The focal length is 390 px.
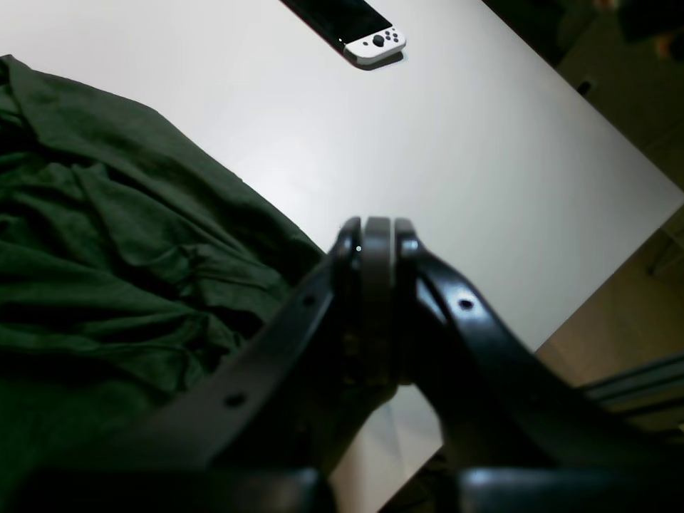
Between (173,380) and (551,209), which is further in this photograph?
(551,209)

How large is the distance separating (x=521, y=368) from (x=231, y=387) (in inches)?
1.83

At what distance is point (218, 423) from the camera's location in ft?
0.18

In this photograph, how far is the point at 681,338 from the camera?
4.021ft

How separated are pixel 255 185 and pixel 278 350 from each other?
313 mm

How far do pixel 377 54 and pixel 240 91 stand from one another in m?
0.17

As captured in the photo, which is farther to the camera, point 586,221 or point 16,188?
point 586,221

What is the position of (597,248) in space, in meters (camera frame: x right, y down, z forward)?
(0.291, -0.009, 0.414)

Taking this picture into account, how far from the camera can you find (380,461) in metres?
0.28

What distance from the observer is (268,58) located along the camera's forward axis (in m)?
0.45

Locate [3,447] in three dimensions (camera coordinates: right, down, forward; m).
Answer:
(-0.181, 0.103, 0.229)

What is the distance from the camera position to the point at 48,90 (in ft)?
1.05

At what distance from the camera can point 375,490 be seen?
27.3 centimetres

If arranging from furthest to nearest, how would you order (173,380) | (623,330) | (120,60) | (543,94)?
1. (623,330)
2. (543,94)
3. (120,60)
4. (173,380)

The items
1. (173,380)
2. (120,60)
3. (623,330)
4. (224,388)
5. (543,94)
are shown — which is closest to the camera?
(224,388)

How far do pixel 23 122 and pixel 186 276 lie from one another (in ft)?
0.53

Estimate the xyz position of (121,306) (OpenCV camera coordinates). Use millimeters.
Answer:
(-142, 33, 273)

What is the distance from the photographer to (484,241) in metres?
0.38

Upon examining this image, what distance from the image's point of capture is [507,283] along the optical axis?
0.36m

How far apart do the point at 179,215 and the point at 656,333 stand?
1.52m

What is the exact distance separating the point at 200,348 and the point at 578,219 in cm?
41.6

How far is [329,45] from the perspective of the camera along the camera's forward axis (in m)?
0.48

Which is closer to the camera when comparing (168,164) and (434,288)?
(434,288)
